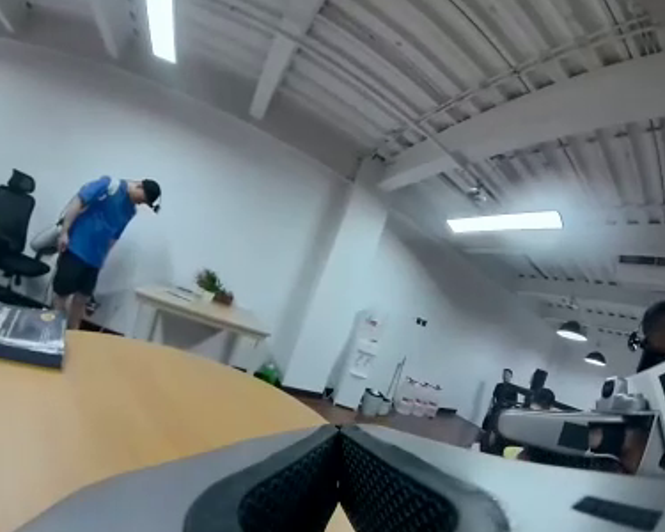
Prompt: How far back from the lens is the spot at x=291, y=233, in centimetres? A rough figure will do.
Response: about 300 centimetres

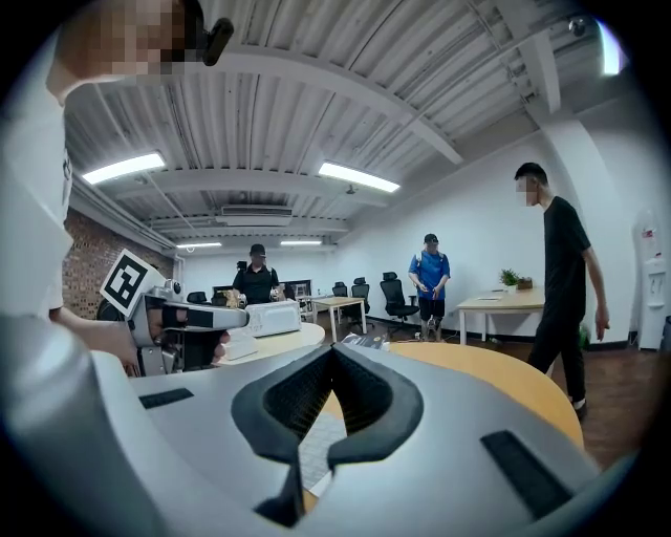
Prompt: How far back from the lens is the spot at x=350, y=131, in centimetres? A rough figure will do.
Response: about 168 centimetres

